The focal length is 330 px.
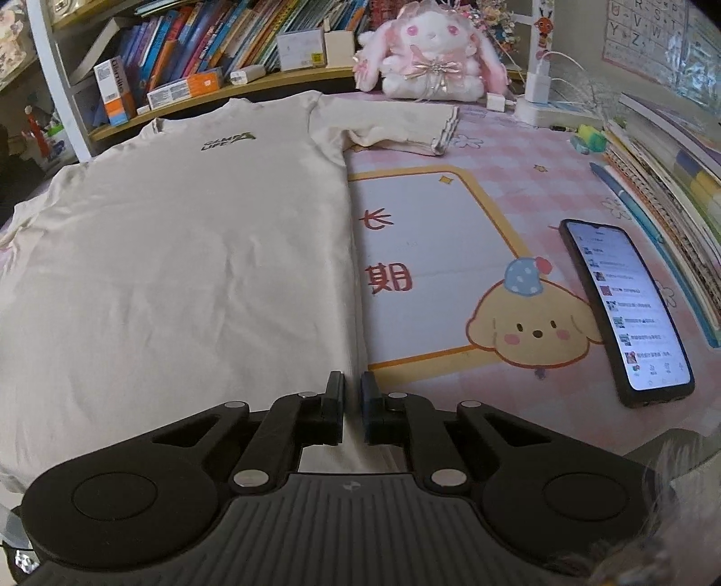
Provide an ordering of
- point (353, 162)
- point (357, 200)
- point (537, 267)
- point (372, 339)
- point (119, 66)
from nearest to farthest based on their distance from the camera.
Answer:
point (372, 339) → point (537, 267) → point (357, 200) → point (353, 162) → point (119, 66)

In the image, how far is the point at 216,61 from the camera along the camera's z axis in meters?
0.49

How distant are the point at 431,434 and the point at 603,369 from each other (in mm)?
156

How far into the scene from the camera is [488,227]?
0.786 feet

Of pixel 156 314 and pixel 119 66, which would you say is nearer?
pixel 156 314

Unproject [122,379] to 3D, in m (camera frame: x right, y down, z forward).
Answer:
(-0.142, 0.049, 0.174)

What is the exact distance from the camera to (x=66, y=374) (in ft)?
0.58

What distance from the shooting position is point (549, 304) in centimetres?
18.9

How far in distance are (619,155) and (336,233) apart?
32.8cm

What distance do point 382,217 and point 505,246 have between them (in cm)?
9.6

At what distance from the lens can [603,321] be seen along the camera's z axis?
0.17 meters

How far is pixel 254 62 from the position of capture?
0.50 meters

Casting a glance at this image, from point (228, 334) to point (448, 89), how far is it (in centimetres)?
44.8

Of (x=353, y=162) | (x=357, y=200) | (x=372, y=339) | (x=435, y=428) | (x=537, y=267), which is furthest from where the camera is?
(x=353, y=162)

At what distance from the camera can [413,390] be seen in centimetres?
16.3

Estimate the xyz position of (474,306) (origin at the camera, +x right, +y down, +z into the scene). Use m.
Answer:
(0.076, 0.003, 0.193)

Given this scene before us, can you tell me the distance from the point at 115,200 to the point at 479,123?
1.567ft

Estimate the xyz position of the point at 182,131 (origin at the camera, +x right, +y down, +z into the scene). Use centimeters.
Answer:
(-26.6, -27.1, 44.4)

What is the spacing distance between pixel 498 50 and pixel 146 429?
74.4 cm

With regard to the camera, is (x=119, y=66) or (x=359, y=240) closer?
(x=359, y=240)

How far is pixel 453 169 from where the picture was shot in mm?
299

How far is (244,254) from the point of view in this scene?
235mm

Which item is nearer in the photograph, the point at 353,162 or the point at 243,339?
the point at 243,339
